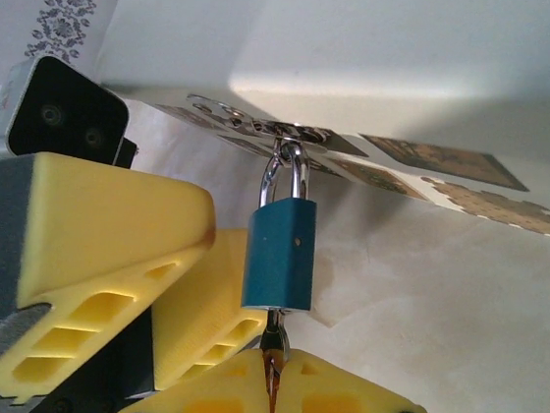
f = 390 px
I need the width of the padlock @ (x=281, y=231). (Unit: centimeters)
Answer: 1.6 cm
